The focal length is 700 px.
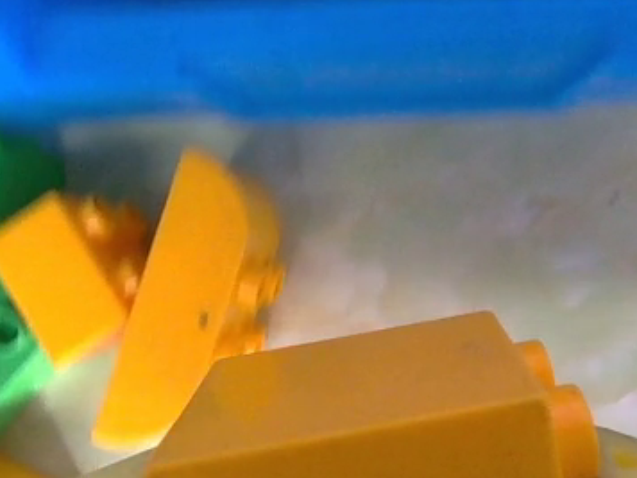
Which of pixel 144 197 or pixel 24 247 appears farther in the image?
pixel 144 197

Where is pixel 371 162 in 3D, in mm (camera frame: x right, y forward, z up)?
(13, 173, 19)

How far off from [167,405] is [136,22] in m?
0.076

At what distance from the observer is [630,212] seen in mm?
163

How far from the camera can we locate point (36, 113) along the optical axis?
5.82 inches

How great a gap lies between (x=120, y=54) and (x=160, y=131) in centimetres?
5.8

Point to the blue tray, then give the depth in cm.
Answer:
(348,49), 11.9 cm

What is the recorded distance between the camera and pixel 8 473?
0.590 feet

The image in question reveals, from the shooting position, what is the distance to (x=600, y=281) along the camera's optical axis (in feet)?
0.537

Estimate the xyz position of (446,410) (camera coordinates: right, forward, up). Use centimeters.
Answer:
(1.2, 6.5, -1.6)

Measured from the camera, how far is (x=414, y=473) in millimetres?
64

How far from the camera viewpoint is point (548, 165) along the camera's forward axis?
0.166 metres

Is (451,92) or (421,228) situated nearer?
(451,92)

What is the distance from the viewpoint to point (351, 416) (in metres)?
0.068

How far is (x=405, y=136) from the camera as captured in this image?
0.563 ft

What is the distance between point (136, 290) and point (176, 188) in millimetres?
23

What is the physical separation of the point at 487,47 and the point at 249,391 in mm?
71
